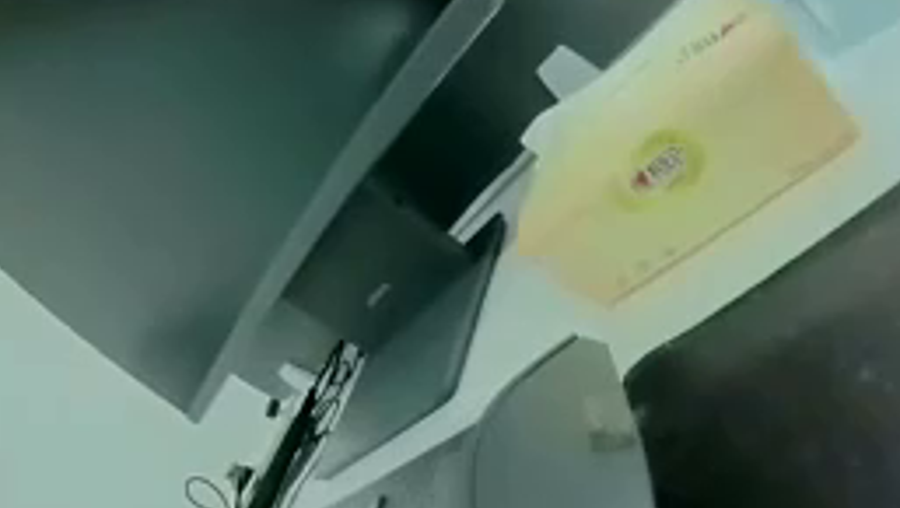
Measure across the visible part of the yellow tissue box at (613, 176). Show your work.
Actual size ≈ 12.1 cm
Endpoints: (512, 246), (801, 47)
Size in pixels = sqrt((801 - 512)^2 + (246 - 47)^2) = 351 px
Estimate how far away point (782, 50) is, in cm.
14.1
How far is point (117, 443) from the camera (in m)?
1.177
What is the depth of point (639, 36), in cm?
39.5
